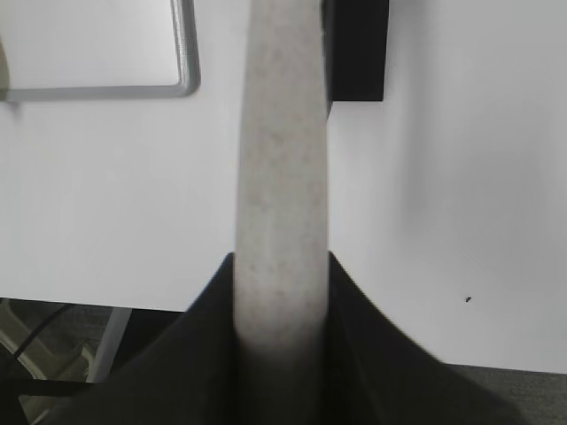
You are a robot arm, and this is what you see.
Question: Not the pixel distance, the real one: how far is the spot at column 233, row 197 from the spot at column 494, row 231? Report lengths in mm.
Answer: approx. 174 mm

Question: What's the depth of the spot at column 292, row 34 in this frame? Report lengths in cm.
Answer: approx. 8.4 cm

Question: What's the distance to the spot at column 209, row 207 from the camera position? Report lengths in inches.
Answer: approx. 12.1 in

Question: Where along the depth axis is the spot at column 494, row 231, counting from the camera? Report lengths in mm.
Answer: approx. 284 mm

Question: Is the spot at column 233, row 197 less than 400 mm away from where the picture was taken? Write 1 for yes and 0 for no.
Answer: 1

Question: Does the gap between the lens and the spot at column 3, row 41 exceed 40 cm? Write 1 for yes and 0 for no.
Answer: 0

